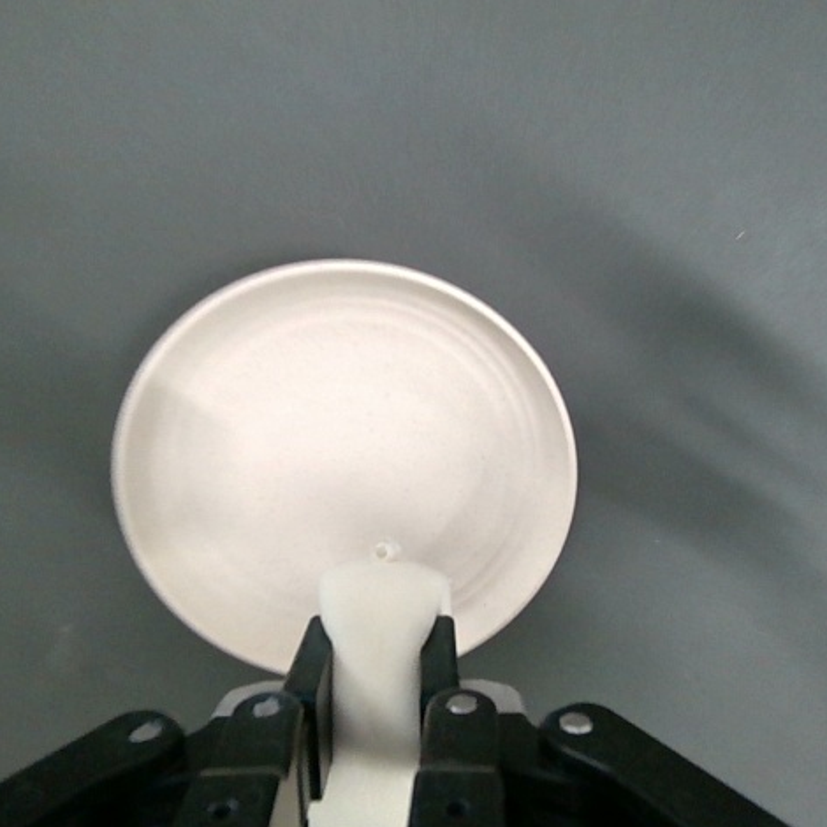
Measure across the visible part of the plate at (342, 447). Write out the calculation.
Real span ≈ 19.8 cm
Edges: (114, 487), (572, 435)
Apparent span = √((572 - 114)² + (487 - 435)²) = 461 px
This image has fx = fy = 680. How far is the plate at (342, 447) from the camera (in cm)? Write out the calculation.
Distance from the camera = focal length × real span / apparent span = 680 × 19.8 / 461 = 29.2 cm
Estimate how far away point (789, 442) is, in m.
0.332
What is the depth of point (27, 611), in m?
0.341
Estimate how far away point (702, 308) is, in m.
0.308
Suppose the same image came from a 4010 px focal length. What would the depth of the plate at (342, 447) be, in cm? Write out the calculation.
Distance from the camera = focal length × real span / apparent span = 4010 × 19.8 / 461 = 172.2 cm
